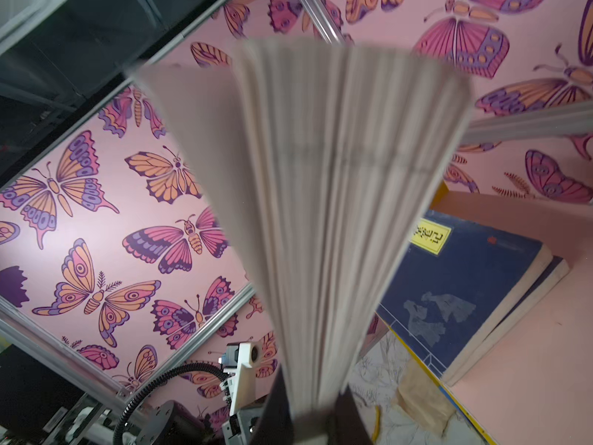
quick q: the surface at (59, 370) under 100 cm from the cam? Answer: yes
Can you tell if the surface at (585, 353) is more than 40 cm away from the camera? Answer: no
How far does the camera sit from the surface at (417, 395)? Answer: about 58.2 cm
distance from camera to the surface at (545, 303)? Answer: about 18.8 cm
